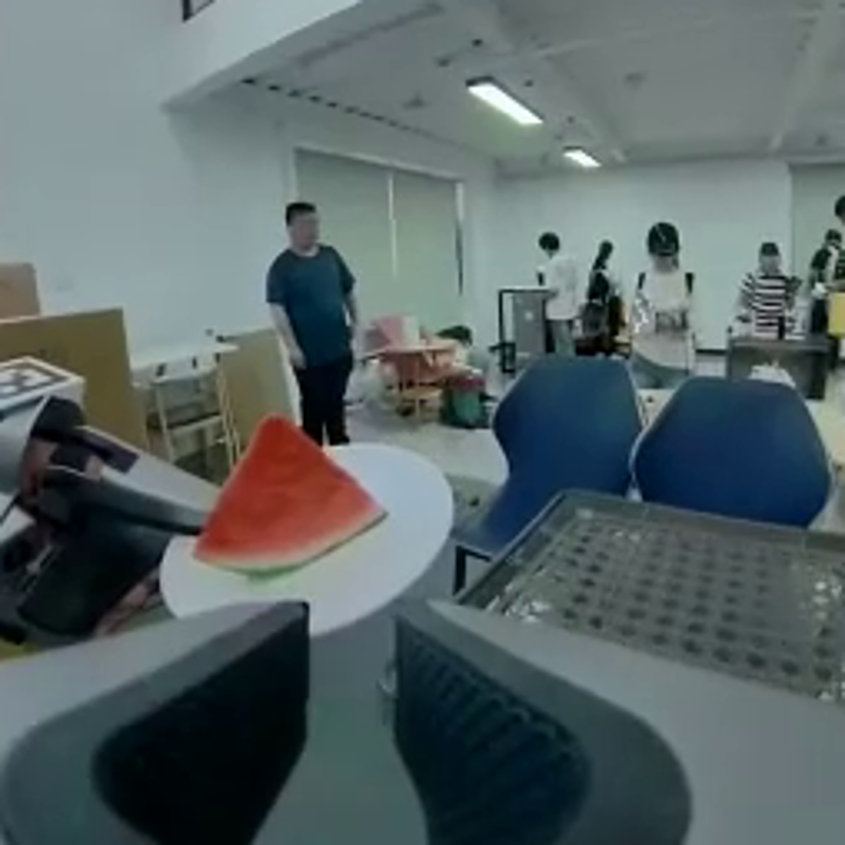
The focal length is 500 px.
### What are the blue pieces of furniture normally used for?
Sitting on

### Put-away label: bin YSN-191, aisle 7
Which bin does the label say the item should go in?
It should go in bin YSN-191.

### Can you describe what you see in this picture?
Beyond my gripper's open jaws, a red wedge that looks like watermelon sits on a round white surface, with blue chairs, a dark grid-patterned tray and several people in a large white room.

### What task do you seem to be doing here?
Probably handling the watermelon wedge

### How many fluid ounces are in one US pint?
16 US fluid ounces

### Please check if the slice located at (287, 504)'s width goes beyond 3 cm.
Yes

